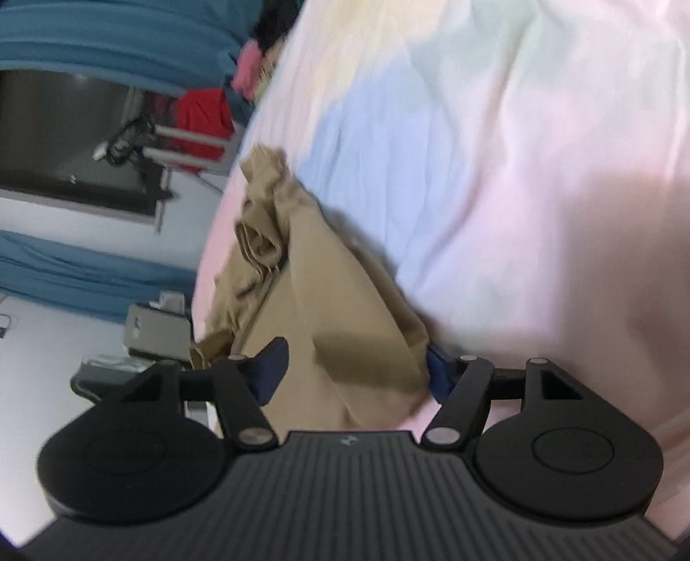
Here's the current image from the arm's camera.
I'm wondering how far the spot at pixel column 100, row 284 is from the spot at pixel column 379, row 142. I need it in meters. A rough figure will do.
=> 2.10
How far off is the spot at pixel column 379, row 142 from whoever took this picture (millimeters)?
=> 223
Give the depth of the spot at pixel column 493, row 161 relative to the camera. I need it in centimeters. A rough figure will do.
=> 14
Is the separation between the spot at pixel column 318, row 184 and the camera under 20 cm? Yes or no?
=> no
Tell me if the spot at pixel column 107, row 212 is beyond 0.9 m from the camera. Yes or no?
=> yes
